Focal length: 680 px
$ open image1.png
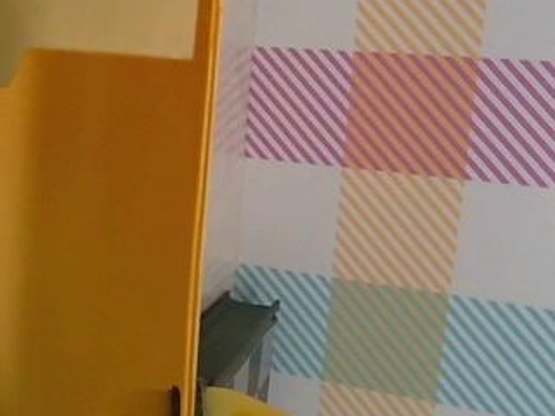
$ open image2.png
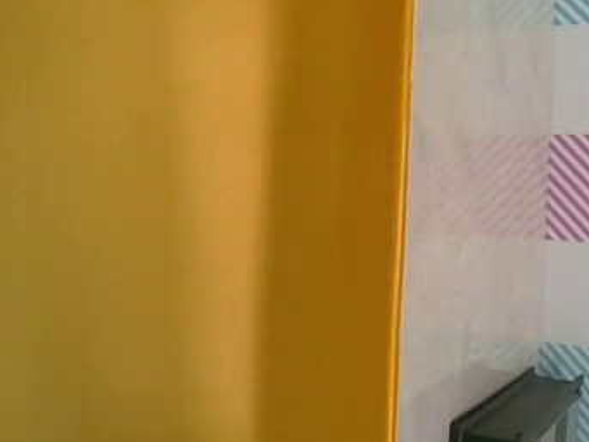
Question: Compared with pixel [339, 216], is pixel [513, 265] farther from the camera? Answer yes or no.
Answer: Yes.

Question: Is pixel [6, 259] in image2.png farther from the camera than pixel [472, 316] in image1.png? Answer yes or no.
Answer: No.

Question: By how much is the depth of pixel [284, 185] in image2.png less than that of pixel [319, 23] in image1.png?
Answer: 395 millimetres.

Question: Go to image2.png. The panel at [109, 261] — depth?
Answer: 127 millimetres.

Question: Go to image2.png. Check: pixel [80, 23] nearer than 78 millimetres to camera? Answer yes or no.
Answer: No.

